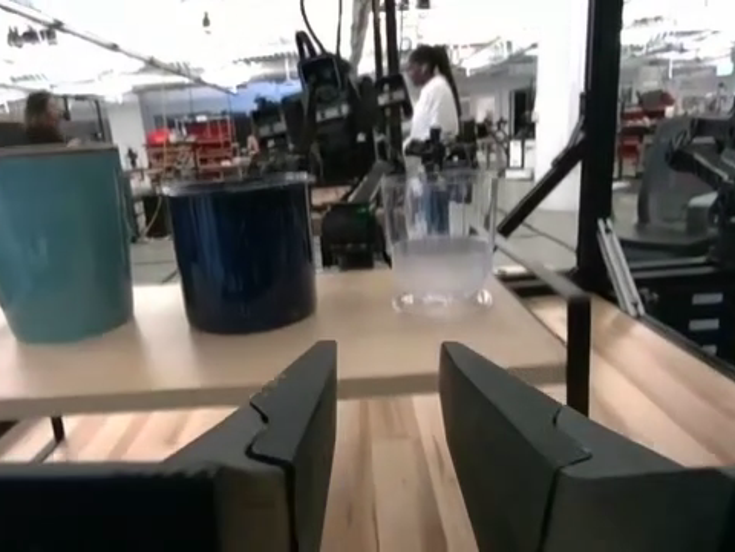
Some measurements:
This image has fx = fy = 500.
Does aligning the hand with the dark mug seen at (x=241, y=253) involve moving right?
No
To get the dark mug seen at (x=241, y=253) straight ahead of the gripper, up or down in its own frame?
It's down.
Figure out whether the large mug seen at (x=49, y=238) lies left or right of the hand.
Confirmed: left.
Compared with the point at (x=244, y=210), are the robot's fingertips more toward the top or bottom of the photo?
The robot's fingertips are closer to the bottom edge than the point at (x=244, y=210).
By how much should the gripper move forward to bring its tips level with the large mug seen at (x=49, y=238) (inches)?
6.9 in in the pointing direction.
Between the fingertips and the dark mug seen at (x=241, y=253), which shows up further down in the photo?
In the photo, the fingertips appear further down.
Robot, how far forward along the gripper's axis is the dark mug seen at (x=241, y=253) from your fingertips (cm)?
About 17.4 cm, forward only.
